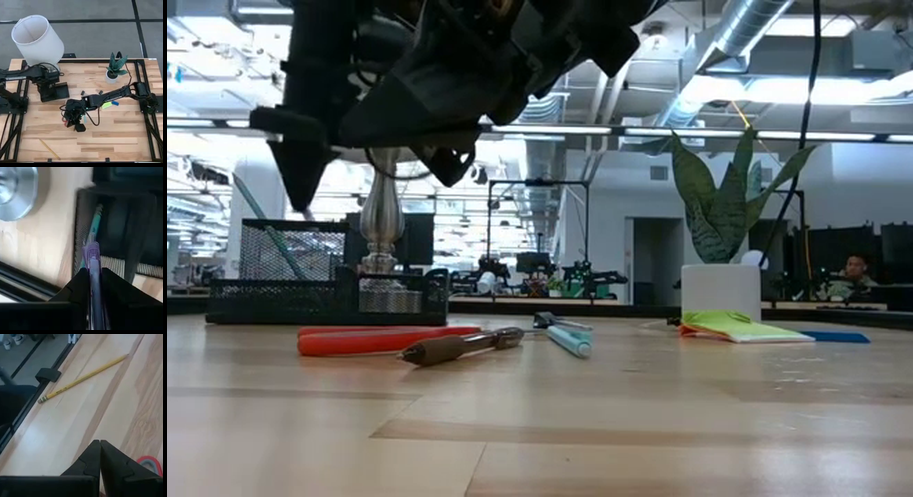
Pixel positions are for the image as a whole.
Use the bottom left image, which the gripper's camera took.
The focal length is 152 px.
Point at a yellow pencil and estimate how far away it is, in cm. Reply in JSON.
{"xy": [85, 378], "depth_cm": 28.5}
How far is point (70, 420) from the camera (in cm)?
25.4
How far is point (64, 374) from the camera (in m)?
0.312
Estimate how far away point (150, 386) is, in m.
0.236
